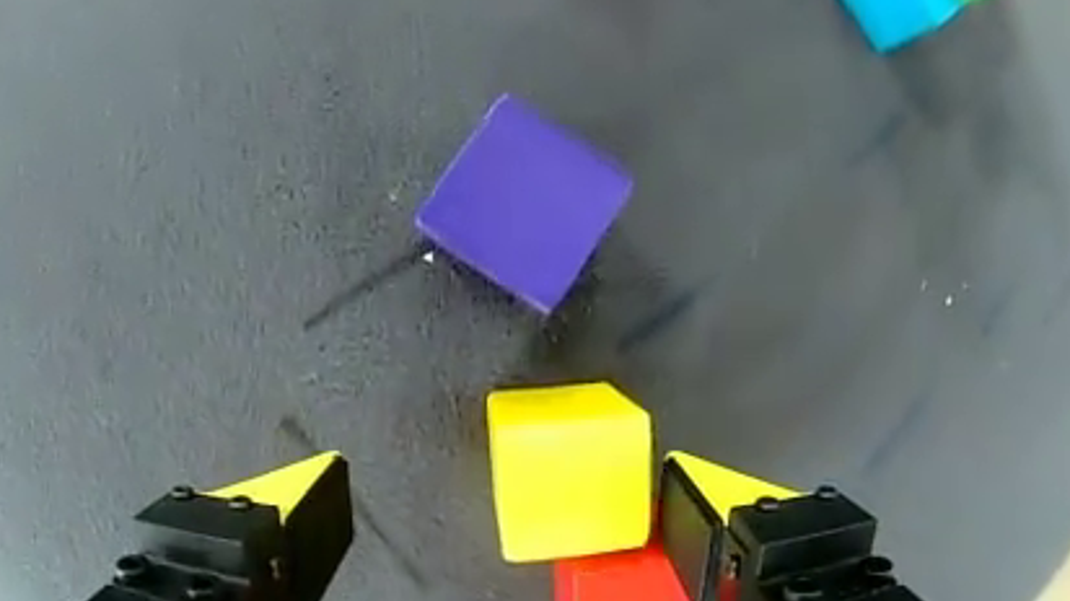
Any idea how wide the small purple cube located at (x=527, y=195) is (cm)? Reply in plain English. The width across the small purple cube located at (x=527, y=195) works out to 2.9 centimeters.
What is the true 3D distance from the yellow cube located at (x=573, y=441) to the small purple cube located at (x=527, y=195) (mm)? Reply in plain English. The Euclidean distance from the yellow cube located at (x=573, y=441) to the small purple cube located at (x=527, y=195) measures 45 millimeters.
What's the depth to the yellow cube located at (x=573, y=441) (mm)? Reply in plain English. The depth of the yellow cube located at (x=573, y=441) is 95 millimeters.
